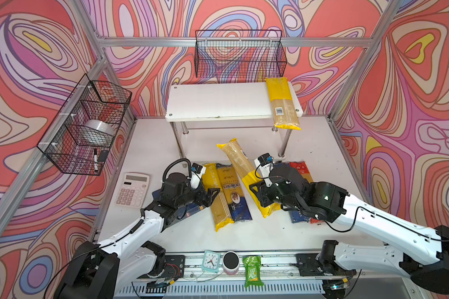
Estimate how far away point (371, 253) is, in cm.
55.3
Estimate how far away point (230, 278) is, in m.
0.730
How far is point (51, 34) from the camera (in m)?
0.687
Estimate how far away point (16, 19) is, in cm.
56.9
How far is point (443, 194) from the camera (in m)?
0.638
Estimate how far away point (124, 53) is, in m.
0.970
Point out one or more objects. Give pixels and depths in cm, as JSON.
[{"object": "clear yellow spaghetti bag", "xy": [284, 113], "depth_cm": 72.7}, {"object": "silver tape roll", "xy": [95, 124], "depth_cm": 75.2}, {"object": "white pink calculator", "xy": [132, 194], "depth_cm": 90.4}, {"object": "blue Barilla rigatoni box", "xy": [193, 206], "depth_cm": 82.5}, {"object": "green snack packet", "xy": [253, 264], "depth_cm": 74.3}, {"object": "teal alarm clock", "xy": [211, 259], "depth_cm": 74.3}]
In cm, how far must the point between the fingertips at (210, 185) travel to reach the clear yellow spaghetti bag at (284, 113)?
40.2
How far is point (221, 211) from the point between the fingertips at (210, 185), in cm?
11.9
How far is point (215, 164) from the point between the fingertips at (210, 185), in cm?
17.1
